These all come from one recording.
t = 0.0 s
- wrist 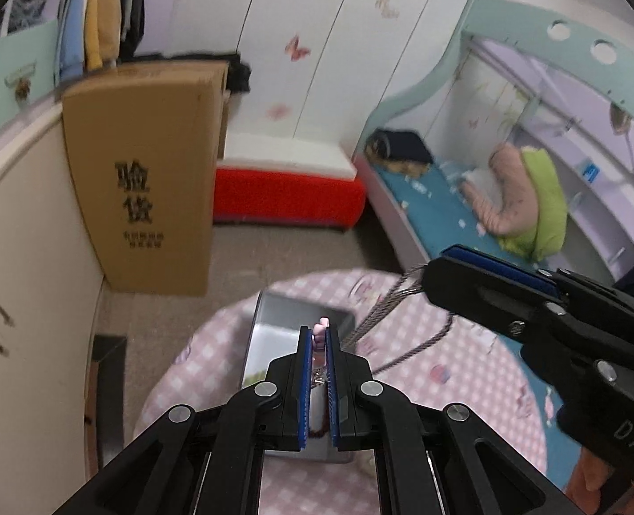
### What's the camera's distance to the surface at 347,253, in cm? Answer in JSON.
{"estimate_cm": 146.9}

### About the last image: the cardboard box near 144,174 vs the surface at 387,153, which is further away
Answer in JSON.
{"estimate": "surface at 387,153"}

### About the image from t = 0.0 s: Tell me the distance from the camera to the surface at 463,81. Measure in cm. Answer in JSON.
{"estimate_cm": 123.6}

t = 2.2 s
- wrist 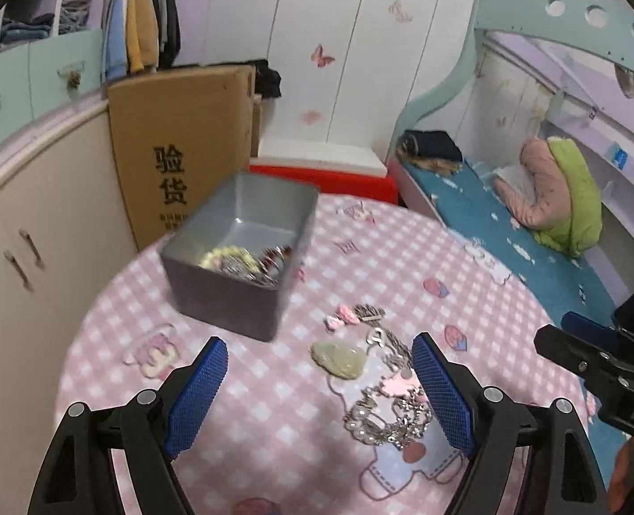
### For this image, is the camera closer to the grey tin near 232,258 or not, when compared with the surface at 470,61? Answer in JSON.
{"estimate": true}

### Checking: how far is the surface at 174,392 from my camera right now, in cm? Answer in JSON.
{"estimate_cm": 7.0}

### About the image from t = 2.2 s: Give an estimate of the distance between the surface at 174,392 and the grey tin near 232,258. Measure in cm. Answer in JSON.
{"estimate_cm": 20.2}

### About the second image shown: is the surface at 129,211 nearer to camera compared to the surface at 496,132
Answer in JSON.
{"estimate": true}

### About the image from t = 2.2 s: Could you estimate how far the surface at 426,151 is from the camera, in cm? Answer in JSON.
{"estimate_cm": 127.2}

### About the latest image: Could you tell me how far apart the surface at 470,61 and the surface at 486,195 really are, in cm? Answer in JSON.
{"estimate_cm": 81.8}

